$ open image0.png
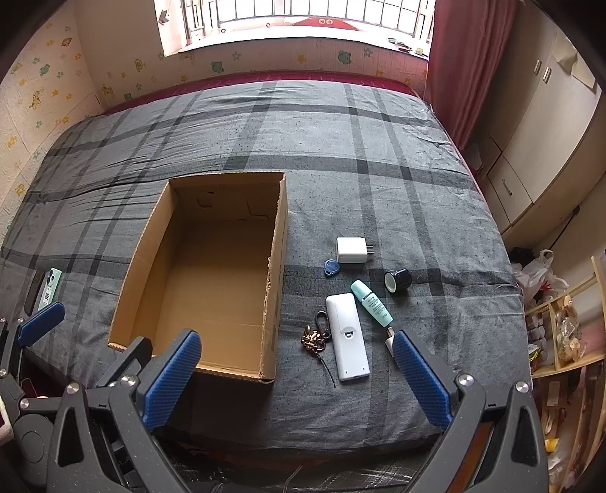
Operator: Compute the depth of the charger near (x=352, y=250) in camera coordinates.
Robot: about 391 mm
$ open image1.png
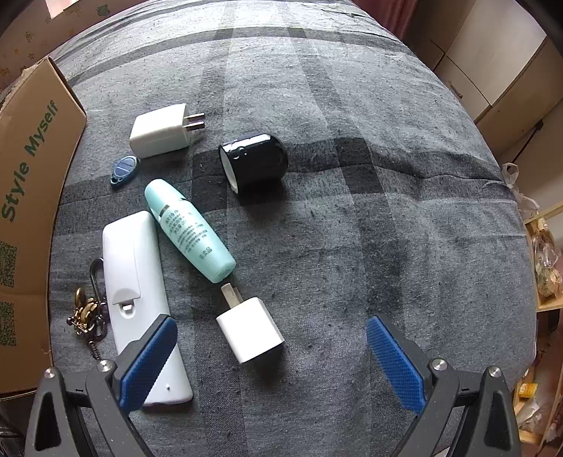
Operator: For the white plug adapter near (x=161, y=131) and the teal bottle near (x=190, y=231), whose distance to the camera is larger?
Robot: the white plug adapter
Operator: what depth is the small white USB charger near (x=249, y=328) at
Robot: about 112 mm
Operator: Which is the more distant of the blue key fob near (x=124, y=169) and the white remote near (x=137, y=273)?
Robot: the blue key fob
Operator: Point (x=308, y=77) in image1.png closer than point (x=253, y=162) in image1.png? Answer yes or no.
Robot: no
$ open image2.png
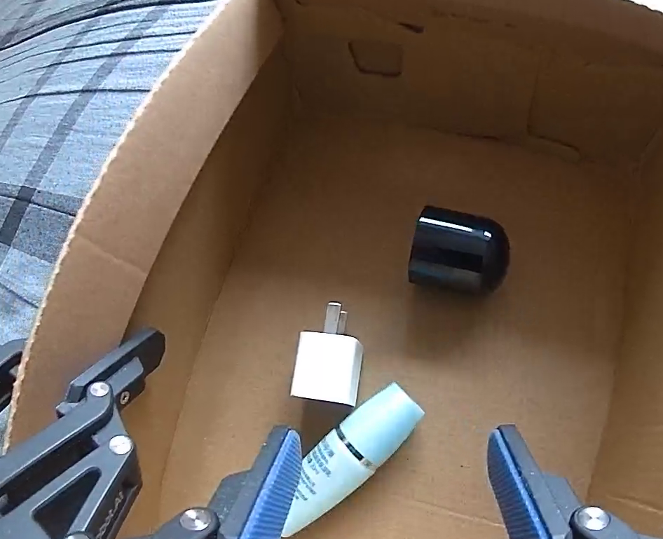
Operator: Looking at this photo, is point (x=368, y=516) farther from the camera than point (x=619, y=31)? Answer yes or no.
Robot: yes
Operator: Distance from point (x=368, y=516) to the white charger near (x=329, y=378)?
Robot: about 70 mm
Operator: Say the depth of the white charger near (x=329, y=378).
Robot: about 180 mm
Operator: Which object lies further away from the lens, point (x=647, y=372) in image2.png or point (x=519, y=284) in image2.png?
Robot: point (x=519, y=284) in image2.png
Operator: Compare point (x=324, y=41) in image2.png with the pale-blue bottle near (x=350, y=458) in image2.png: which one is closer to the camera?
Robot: the pale-blue bottle near (x=350, y=458) in image2.png
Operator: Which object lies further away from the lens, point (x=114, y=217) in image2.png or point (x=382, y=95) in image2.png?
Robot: point (x=382, y=95) in image2.png
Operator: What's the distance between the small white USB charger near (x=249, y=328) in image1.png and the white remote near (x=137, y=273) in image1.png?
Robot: about 80 mm
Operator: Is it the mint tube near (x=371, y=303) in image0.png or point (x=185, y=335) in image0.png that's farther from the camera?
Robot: the mint tube near (x=371, y=303) in image0.png
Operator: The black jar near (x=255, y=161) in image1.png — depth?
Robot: about 142 mm
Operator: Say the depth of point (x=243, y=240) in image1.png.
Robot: about 149 mm
